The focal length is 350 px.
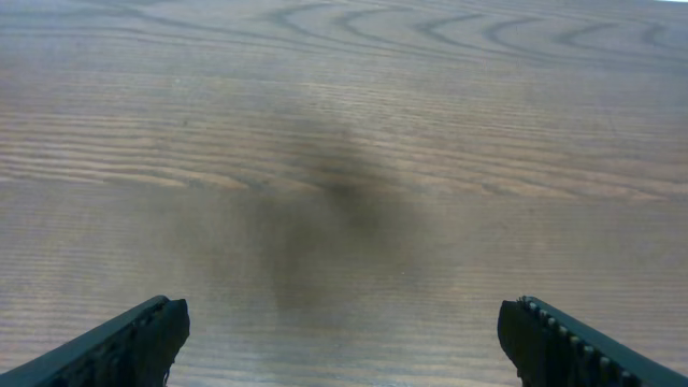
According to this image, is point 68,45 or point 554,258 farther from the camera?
point 68,45

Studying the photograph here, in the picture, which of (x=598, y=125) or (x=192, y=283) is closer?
(x=192, y=283)

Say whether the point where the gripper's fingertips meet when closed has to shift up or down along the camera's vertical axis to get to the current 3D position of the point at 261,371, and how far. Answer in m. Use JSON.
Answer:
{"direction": "down", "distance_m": 0.107}

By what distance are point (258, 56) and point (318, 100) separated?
9.9 centimetres

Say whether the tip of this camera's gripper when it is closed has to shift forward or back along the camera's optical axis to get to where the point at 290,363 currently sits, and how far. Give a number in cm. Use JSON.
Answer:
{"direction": "forward", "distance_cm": 18.4}

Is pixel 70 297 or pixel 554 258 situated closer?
pixel 70 297

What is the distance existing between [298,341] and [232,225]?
0.120 meters

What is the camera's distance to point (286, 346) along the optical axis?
284 mm

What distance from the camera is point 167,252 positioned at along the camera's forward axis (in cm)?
31.0

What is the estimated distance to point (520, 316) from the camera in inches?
3.53

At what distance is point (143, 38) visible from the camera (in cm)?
42.4

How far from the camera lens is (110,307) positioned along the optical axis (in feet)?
0.940

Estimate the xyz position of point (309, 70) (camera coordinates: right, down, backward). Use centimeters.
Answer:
(-4.6, -14.8, -42.0)

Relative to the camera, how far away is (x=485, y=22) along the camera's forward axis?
48.4cm

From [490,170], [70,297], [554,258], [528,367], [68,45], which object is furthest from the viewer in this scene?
[68,45]

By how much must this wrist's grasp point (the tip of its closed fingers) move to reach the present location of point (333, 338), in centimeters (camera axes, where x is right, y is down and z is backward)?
(-1.0, 8.6, -19.5)

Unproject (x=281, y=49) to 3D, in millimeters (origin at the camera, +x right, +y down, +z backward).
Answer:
(-81, -178, -431)

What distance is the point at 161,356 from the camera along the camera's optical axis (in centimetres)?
8.6

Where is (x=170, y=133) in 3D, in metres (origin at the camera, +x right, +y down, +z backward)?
(-0.186, -0.063, -0.366)

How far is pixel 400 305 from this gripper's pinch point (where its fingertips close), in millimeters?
226

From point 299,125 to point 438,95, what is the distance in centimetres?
17.1

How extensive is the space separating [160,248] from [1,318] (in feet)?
0.409

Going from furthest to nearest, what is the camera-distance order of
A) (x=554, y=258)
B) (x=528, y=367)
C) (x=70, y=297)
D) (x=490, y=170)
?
(x=490, y=170) > (x=554, y=258) > (x=70, y=297) > (x=528, y=367)

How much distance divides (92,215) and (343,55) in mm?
322

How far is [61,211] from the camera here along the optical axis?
31.9cm

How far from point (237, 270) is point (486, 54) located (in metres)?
0.404

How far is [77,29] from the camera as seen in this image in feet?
1.384
